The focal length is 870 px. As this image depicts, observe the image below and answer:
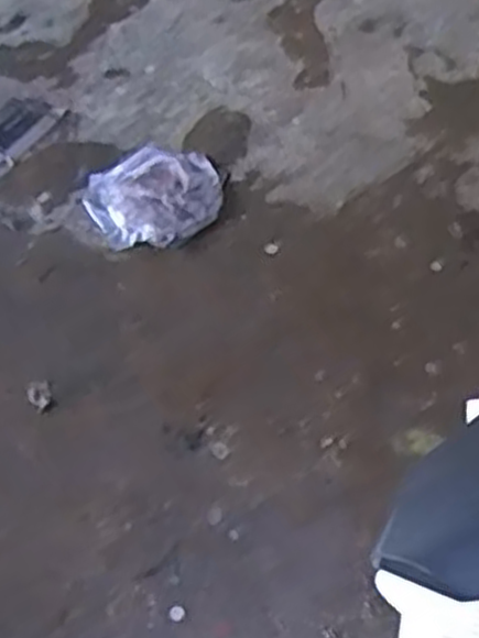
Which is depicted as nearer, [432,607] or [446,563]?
[446,563]

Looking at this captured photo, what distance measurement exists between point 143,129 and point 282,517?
716mm

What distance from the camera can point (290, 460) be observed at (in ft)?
3.30

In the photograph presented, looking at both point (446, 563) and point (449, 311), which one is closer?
point (446, 563)

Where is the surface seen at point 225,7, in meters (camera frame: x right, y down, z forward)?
(-0.024, -0.567, 1.624)

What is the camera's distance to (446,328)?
1.14 meters

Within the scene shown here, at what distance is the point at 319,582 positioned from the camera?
913 mm

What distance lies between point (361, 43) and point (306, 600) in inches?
41.68

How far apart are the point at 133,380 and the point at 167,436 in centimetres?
9.9

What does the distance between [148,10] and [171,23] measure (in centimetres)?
8.8

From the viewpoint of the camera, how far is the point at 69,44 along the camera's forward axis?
1582 millimetres

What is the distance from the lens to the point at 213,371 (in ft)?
3.58

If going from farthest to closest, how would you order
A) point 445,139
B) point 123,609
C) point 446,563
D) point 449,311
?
point 445,139
point 449,311
point 123,609
point 446,563

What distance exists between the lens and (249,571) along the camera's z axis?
0.91m

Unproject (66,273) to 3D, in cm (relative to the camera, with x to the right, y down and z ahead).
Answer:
(-23.4, -6.1, 120.2)

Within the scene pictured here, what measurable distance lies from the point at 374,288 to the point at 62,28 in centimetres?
81.3

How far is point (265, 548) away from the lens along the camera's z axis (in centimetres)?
93.6

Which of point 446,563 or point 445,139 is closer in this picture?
point 446,563

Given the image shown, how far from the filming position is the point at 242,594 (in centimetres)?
89.7

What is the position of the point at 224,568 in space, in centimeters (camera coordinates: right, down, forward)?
(-1.6, 26.5, 91.6)

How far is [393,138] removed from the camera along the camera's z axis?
141.6 centimetres

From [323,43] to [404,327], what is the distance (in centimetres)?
67.2

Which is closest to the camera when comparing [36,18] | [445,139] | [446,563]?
[446,563]
